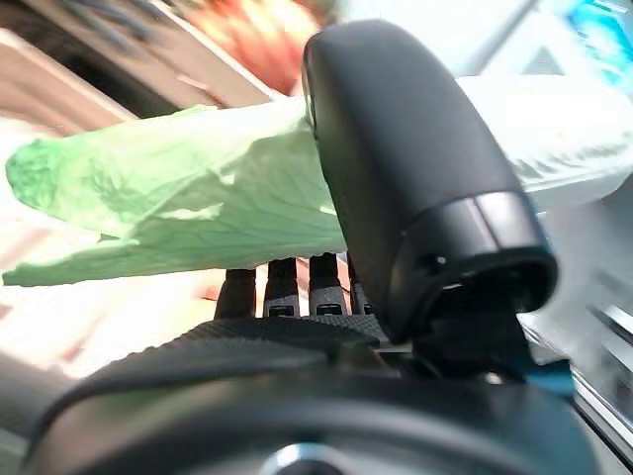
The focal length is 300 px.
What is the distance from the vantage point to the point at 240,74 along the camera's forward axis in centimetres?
44.8

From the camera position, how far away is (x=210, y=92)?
47.1 centimetres

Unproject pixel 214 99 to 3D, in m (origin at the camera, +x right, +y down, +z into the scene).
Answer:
(-0.157, -0.210, 0.477)

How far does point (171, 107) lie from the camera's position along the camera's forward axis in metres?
0.497

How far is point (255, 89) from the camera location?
45.8 cm

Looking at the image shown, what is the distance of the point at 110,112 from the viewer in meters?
0.478

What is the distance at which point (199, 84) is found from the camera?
46.5 centimetres

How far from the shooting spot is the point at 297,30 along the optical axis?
0.501 m

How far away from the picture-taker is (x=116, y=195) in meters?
0.116

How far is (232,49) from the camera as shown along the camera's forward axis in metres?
0.444
